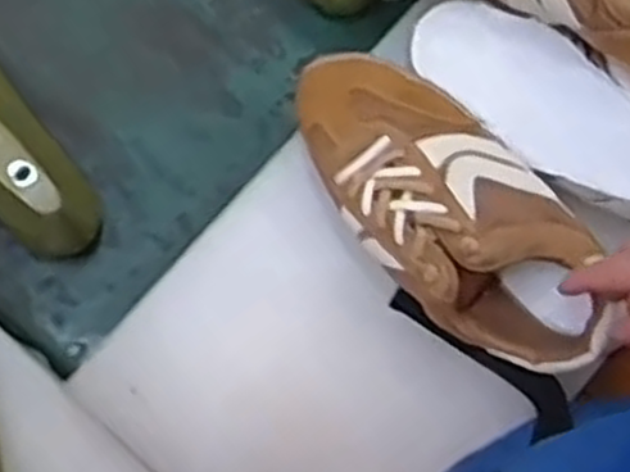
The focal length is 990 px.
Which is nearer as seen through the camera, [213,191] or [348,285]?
[348,285]

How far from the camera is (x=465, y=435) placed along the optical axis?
0.585m

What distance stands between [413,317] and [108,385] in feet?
0.630

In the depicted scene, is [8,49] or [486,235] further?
[8,49]

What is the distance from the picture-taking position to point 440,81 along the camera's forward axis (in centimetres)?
65.5

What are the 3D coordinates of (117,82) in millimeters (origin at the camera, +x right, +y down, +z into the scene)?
(-141, -109, 703)

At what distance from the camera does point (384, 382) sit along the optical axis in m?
0.594

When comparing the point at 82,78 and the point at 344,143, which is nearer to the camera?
the point at 344,143

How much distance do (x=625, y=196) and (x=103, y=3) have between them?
38.7 centimetres

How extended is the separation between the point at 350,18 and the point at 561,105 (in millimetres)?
179

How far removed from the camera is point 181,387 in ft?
1.960

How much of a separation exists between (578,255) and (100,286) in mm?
313

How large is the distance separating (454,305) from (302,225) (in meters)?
0.118

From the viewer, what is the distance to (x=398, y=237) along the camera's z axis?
0.580 m

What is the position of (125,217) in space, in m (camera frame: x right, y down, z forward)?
(-0.132, -0.013, 0.686)

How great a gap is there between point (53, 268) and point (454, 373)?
277mm

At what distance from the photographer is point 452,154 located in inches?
23.39

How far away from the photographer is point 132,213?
0.687 m

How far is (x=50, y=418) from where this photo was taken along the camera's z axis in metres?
0.608

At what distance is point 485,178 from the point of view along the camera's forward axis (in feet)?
1.927

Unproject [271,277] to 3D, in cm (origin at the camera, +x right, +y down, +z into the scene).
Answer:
(-2.7, 2.5, 60.6)
